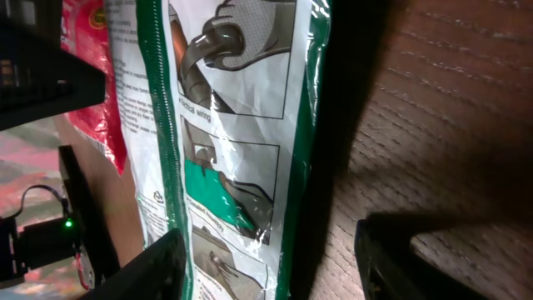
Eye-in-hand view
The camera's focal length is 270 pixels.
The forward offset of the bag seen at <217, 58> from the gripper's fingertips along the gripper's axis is 0.7 inches.
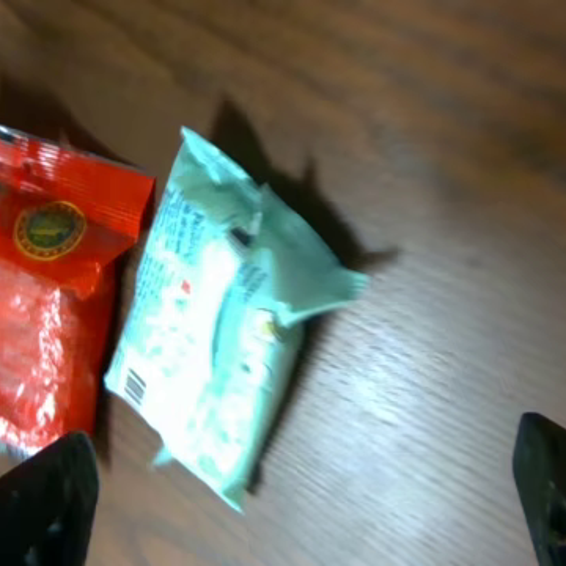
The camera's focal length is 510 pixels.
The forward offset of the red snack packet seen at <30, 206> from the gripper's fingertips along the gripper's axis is 5.3 inches.
